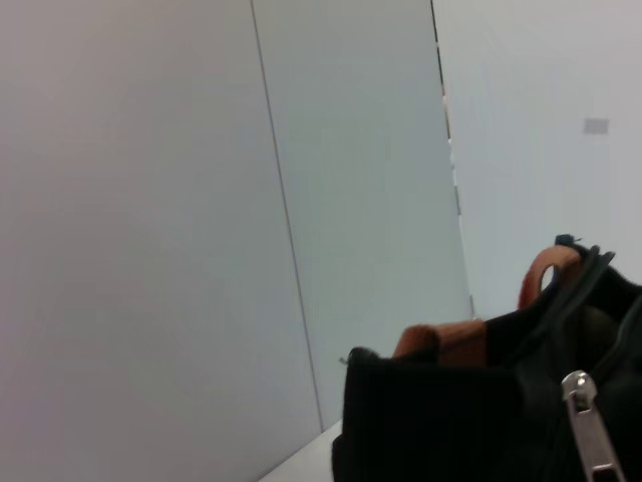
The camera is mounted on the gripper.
**Question:** Need depth of the surface at (208, 180) from the camera. Measure in centimetres. Roughly is fine.
**Answer:** 54 cm

**Question:** Find the depth of the surface at (15, 380). Measure in centimetres. Roughly is fine.
**Answer:** 40 cm

**Question:** what is distance between the surface at (208, 180) and the surface at (63, 68)
Measure in centimetres. Roughly is fine.
**Answer:** 15 cm

**Question:** Any idea how far the surface at (581, 210) is from the surface at (62, 52)? Measure in centimetres. Roughly is fine.
**Answer:** 70 cm

